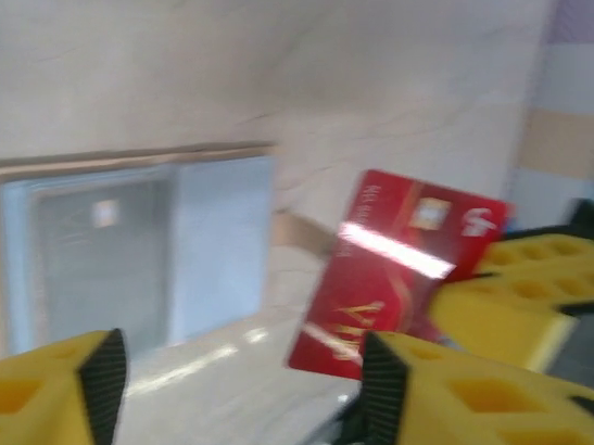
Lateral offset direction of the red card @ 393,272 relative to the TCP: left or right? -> right
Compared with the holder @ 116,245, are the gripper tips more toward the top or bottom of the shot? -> bottom
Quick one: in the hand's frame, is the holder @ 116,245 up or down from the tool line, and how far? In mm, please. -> down by 27 millimetres
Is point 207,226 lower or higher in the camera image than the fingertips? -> higher
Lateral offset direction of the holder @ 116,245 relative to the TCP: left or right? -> left
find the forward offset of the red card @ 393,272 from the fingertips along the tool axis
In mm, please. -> 53 millimetres
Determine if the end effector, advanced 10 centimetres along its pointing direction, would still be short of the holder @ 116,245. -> no
